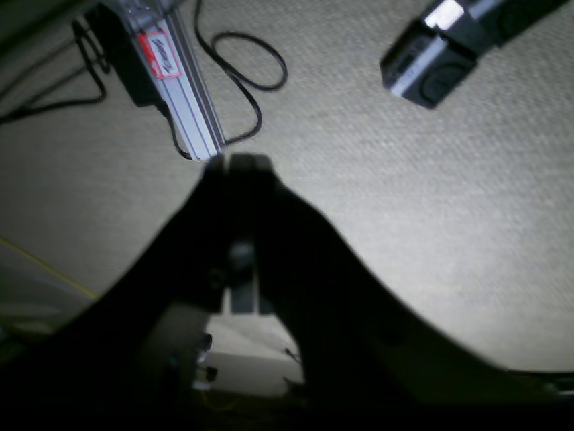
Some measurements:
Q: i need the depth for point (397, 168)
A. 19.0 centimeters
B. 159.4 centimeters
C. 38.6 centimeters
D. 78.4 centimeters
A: D. 78.4 centimeters
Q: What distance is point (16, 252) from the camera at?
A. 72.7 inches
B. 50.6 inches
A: B. 50.6 inches
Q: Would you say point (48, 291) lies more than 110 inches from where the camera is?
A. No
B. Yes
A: A. No
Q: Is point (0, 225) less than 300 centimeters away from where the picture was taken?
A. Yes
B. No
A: A. Yes
